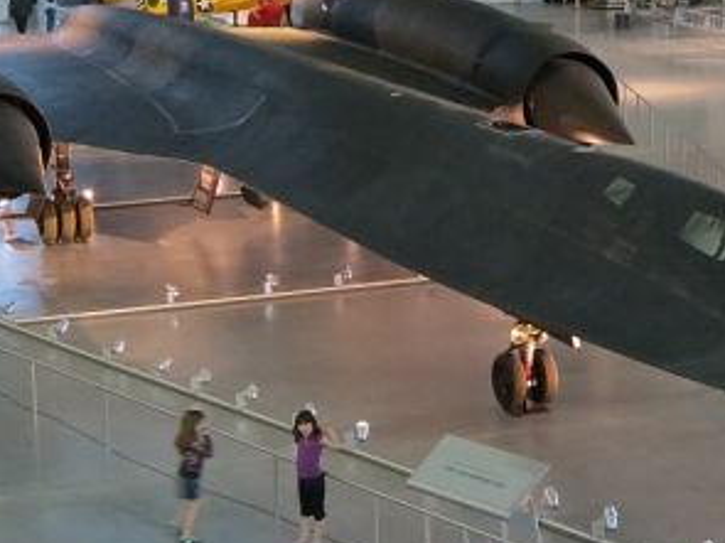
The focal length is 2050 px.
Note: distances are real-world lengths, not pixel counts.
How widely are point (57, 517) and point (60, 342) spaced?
420cm

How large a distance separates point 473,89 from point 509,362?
5.79 m

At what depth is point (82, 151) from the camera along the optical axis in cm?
2763

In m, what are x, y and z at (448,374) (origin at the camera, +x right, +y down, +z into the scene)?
(0.69, 0.83, 16.48)

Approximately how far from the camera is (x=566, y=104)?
19.6 metres

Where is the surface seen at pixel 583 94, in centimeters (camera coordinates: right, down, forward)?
(212, -169, 1956)

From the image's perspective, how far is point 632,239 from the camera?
42.3 feet

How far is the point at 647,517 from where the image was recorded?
13059 mm

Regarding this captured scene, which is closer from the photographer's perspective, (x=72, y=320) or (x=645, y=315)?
(x=645, y=315)

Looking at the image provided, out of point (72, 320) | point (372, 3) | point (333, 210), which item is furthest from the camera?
point (372, 3)

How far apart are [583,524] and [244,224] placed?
401 inches

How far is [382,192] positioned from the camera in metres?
15.3

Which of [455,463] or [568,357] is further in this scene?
[568,357]

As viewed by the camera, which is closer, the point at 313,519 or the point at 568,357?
the point at 313,519

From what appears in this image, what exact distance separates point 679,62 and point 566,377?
2039cm

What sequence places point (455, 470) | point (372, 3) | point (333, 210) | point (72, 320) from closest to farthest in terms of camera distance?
point (455, 470)
point (333, 210)
point (72, 320)
point (372, 3)

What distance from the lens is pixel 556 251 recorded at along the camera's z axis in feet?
43.6

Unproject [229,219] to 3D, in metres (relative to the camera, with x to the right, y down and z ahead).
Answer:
(-1.48, -0.58, 22.85)

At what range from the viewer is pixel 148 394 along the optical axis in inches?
633

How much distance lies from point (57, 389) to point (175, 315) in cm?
242

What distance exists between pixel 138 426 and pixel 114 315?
11.0 ft

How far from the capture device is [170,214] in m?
23.2

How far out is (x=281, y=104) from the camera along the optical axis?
58.6 feet
